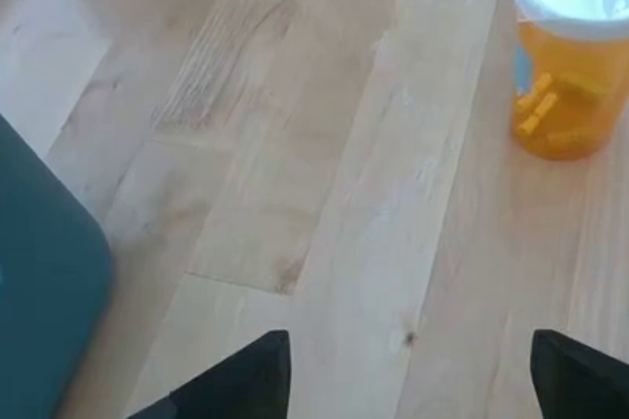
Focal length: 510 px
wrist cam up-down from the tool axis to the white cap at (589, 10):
Up: 7.3 cm.
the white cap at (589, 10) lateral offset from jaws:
Right: 4.6 cm.
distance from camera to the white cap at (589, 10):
12.9 cm.
